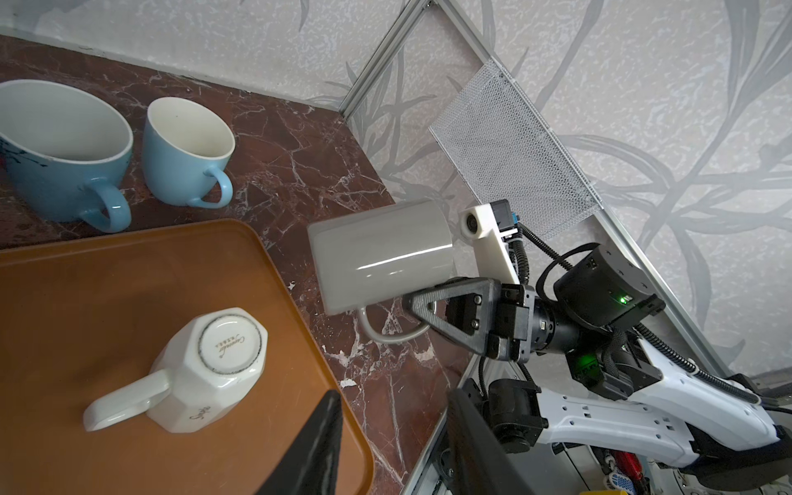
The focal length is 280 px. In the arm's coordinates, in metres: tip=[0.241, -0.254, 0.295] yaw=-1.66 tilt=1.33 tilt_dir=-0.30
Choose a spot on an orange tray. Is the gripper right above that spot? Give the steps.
Orange tray: at (97, 300)
Spot straight below the gripper: (184, 494)
Gap right in the image ~ -0.138 m
Gap up in the image ~ 0.127 m
Image right, in the arm's axes = (cos(yaw), sin(yaw)) = (cos(-1.66), sin(-1.66)) = (-0.089, -0.996)
Image up, in the arm's axes = (-sin(yaw), cos(yaw)) = (0.996, -0.089)
Move = gap right * image right + gap up * image up = -0.138 * (-0.089, -0.996) + 0.127 * (0.996, -0.089) = (0.139, 0.126) m
New position = tip + move = (0.241, -0.254) + (0.139, 0.126) = (0.380, -0.128) m
Distance to move = sqrt(0.139**2 + 0.126**2) = 0.188 m
Lined up (within 0.02 m)? 0.188 >= 0.02, so no
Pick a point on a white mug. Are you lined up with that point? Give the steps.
White mug: at (207, 366)
Spot straight below the gripper: (184, 494)
Gap right in the image ~ -0.037 m (as if seen from straight overhead; perspective puts the point's pixel right of the landing spot)
Gap up in the image ~ 0.058 m
Image right, in the arm's axes = (cos(yaw), sin(yaw)) = (cos(-1.66), sin(-1.66)) = (-0.089, -0.996)
Image up, in the arm's axes = (-sin(yaw), cos(yaw)) = (0.996, -0.089)
Move = gap right * image right + gap up * image up = -0.037 * (-0.089, -0.996) + 0.058 * (0.996, -0.089) = (0.061, 0.032) m
New position = tip + move = (0.241, -0.254) + (0.061, 0.032) = (0.302, -0.222) m
Distance to move = sqrt(0.061**2 + 0.032**2) = 0.069 m
Lined up (within 0.02 m)? 0.069 >= 0.02, so no
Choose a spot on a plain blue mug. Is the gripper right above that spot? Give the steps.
Plain blue mug: at (188, 138)
Spot straight below the gripper: (184, 494)
Gap right in the image ~ -0.160 m
Gap up in the image ~ 0.312 m
Image right, in the arm's axes = (cos(yaw), sin(yaw)) = (cos(-1.66), sin(-1.66)) = (-0.089, -0.996)
Image up, in the arm's axes = (-sin(yaw), cos(yaw)) = (0.996, -0.089)
Move = gap right * image right + gap up * image up = -0.160 * (-0.089, -0.996) + 0.312 * (0.996, -0.089) = (0.325, 0.132) m
New position = tip + move = (0.241, -0.254) + (0.325, 0.132) = (0.566, -0.122) m
Distance to move = sqrt(0.325**2 + 0.132**2) = 0.351 m
Lined up (within 0.02 m)? 0.351 >= 0.02, so no
